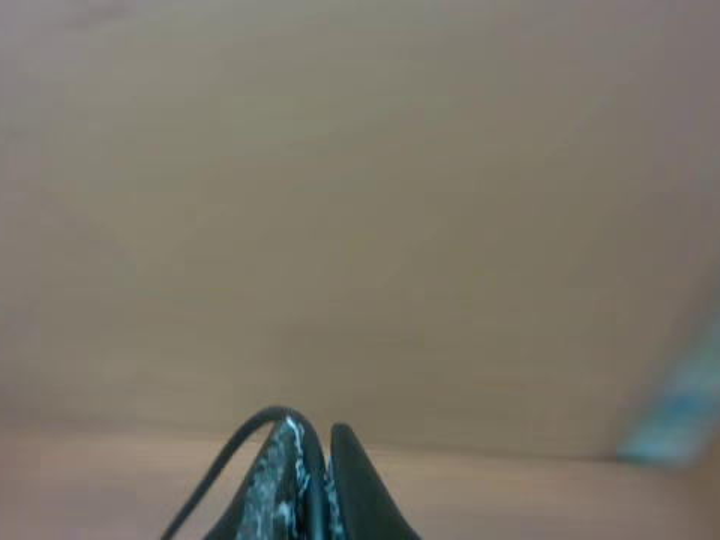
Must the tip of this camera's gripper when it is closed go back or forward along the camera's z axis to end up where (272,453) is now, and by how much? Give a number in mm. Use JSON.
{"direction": "back", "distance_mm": 19}

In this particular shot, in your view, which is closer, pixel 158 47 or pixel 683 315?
pixel 158 47

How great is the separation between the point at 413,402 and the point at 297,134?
374 millimetres

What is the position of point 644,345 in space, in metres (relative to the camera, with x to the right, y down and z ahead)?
(0.316, 0.085, 0.565)

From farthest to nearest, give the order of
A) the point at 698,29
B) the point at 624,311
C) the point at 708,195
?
the point at 624,311 > the point at 708,195 > the point at 698,29

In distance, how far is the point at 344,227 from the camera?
1.594ft

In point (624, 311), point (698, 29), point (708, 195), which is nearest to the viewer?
point (698, 29)

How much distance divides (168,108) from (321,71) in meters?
0.142

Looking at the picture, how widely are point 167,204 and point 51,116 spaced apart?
129mm

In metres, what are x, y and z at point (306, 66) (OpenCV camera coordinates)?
(-0.045, -0.168, 0.398)

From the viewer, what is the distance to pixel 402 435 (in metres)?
0.669

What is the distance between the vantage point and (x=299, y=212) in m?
0.479

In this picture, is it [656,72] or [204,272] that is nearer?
[656,72]

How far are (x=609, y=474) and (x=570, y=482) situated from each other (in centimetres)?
5.9

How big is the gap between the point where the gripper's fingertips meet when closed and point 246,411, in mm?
598

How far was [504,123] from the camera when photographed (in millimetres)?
421

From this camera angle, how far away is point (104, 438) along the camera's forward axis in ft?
2.050

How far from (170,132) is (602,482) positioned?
0.673 m

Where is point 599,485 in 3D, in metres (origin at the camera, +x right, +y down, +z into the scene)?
(0.309, 0.280, 0.653)

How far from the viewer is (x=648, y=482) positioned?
666 mm

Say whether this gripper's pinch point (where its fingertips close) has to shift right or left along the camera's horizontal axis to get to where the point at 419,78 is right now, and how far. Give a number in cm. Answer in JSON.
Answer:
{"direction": "right", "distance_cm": 5.5}

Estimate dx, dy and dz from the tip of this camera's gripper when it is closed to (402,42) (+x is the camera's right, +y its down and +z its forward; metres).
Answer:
(0.040, -0.214, 0.290)

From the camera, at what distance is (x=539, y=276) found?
51.4 centimetres

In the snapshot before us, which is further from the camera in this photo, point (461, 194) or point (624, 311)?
point (624, 311)

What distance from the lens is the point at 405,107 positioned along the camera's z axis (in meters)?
0.415

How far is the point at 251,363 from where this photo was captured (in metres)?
0.601

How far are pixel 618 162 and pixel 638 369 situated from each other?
27.6 cm
